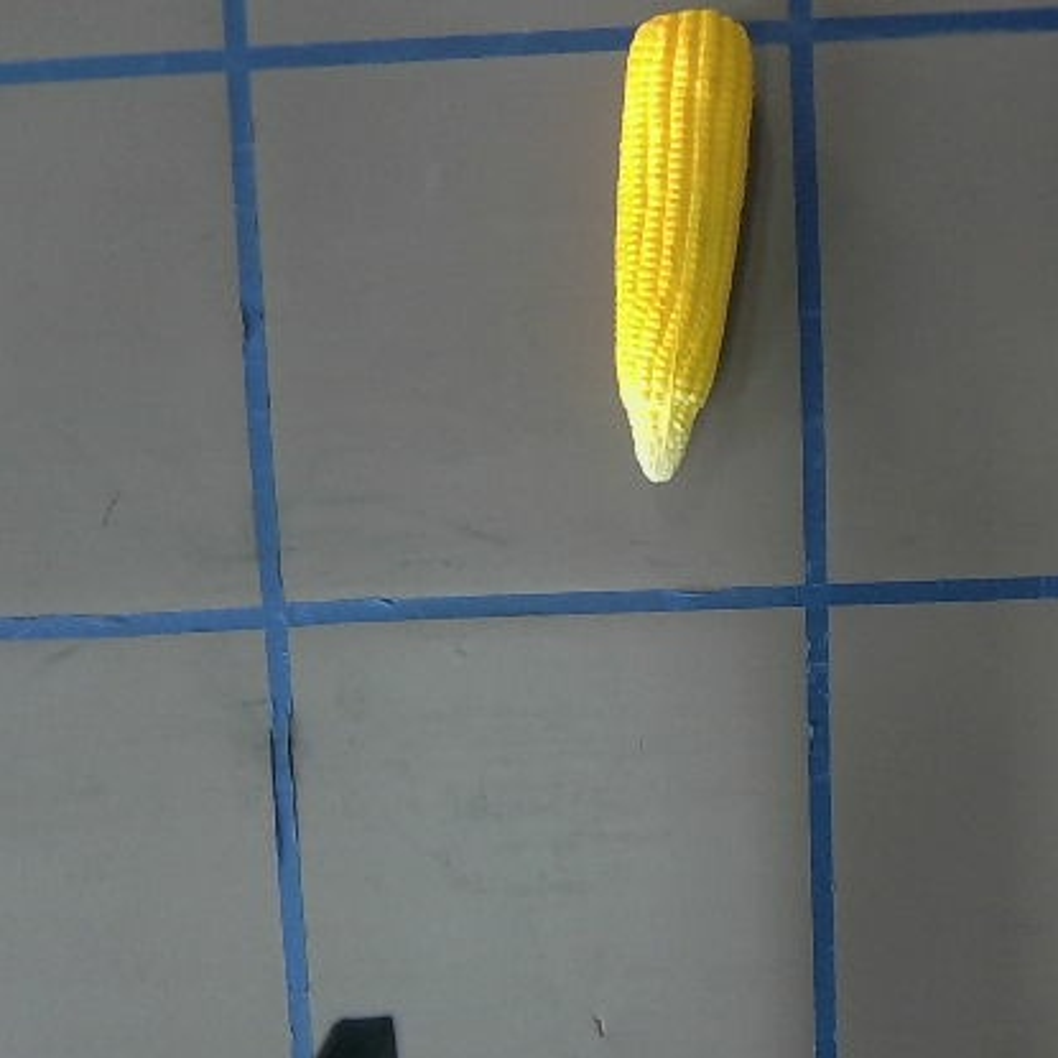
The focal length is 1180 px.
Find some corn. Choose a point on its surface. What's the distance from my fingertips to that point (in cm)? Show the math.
Where the fingertips would meet: pixel (748, 1039), depth ~ 16.0 cm
Corn: pixel (687, 233), depth ~ 46.1 cm
Forward = object depth - fingertip depth = 46.1 - 16.0 = 30.1 cm
Right of the fingertips ~ -0.2 cm
Down from the fingertips ~ -20.6 cm
Distance = sqrt(forward**2 + right**2 + down**2) = sqrt(30.1**2 + (-0.2)**2 + (-20.6)**2) = 36.5 cm
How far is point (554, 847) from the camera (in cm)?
53.0
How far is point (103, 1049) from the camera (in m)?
0.55
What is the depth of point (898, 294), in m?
0.50
